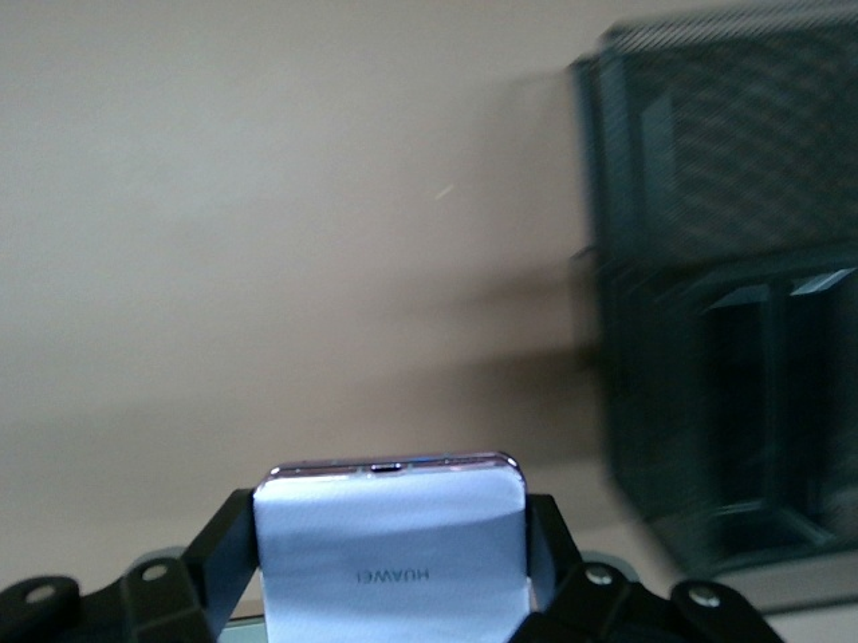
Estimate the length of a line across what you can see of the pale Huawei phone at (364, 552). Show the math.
Physical size ≈ 7.3 cm
Edge pixels: (259, 556), (526, 546)
Apparent size = √((526 - 259)² + (556 - 546)²) = 267 px
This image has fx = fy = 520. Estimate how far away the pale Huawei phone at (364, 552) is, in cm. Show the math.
Depth = focal length × physical size / apparent size = 520 × 7.3 / 267 = 14.2 cm
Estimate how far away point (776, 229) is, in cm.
39.5
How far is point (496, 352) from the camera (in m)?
0.404
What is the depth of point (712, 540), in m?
0.326
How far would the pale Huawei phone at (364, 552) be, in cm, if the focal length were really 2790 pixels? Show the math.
Depth = focal length × physical size / apparent size = 2790 × 7.3 / 267 = 76.3 cm
